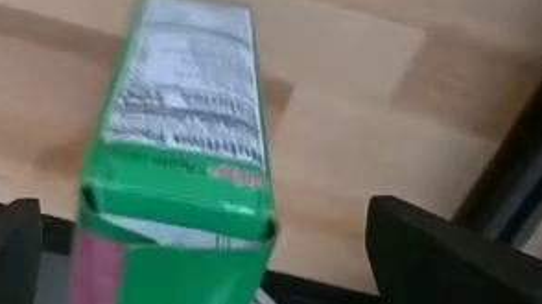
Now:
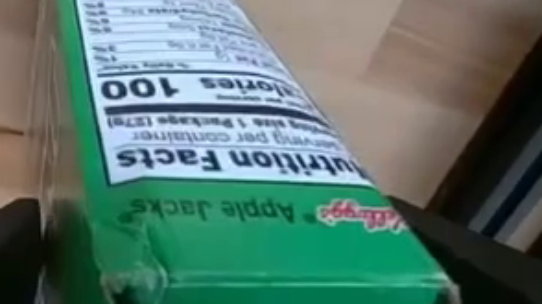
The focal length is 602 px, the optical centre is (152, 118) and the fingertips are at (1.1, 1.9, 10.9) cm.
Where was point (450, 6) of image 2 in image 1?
[466, 50]
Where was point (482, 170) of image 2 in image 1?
[495, 186]
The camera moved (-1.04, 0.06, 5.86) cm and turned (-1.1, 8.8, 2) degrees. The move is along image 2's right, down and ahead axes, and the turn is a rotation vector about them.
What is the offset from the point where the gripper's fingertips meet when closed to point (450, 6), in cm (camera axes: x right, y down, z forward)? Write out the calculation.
Match in image 1: (466, 50)
Lens distortion: small
With the camera's turn undone = (466, 50) rotated by (1.1, -8.8, -2) degrees = (354, 34)
Parallax in x = 354 - 450 = -96 px
Pixels from centre = 354 - 152 = 202 px
Depth = (focal length · move right - pixels from centre · move ahead) / parallax = (602 · (-1.04) - 202 · 5.86) / (-96) = (-626.08 - 1183.72) / (-96) = -1809.8 / (-96) = 18.9 cm
Right of the camera = (x - centre x) · depth / focal length = (450 - 152) · 18.9 / 602 = 9.4 cm
Down from the camera = (y - centre y) · depth / focal length = (6 - 118) · 18.9 / 602 = -3.5 cm
Offset = (right, down, depth) - fingertips = (9.4, -3.5, 18.9) - (1.1, 1.9, 10.9) = (8.3, -5.4, 8.0) cm
Between the fingers? no
